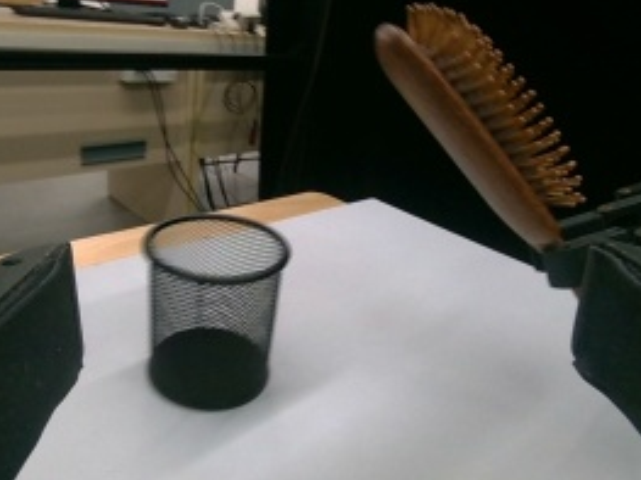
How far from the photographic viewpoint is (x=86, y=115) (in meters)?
1.43

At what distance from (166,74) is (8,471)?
162.2cm

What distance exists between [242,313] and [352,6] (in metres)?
1.42

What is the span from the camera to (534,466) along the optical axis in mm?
331

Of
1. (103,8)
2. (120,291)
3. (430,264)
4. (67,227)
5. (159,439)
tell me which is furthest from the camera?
(67,227)

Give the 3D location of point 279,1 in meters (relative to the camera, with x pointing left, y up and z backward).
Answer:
(0.117, 0.668, -1.452)

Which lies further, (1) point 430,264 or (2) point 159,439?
(1) point 430,264

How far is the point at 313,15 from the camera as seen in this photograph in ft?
4.87

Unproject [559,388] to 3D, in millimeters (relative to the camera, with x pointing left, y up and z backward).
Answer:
(-175, -109, -410)

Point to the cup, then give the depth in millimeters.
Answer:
(218, 308), 292 millimeters

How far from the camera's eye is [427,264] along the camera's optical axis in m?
0.58

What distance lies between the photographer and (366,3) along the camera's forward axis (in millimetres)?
1533

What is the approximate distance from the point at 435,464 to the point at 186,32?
1517mm

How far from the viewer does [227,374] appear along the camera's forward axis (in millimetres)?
316

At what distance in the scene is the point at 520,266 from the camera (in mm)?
609

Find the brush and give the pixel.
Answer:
[481,120]

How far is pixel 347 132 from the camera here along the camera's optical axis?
1.70 metres

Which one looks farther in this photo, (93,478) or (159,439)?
(159,439)

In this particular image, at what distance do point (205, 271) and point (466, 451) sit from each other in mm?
197
